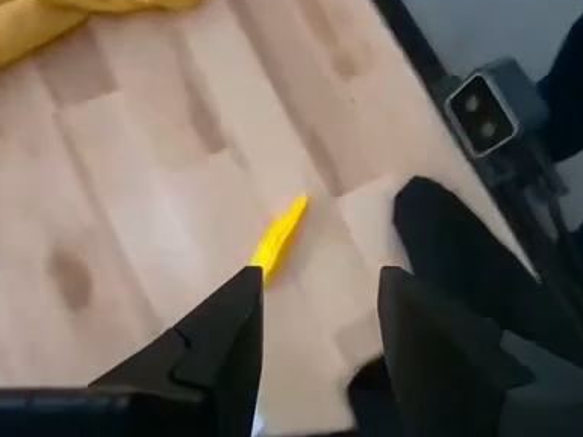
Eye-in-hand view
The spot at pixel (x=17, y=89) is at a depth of 29.2 cm.
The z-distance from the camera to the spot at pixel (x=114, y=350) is 26.5 cm.
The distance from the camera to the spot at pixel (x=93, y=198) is 28.3 cm.
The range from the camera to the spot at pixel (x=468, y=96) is 29.4 cm.
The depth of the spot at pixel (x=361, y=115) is 32.1 cm.
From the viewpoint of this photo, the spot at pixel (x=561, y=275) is 29.0 cm away.
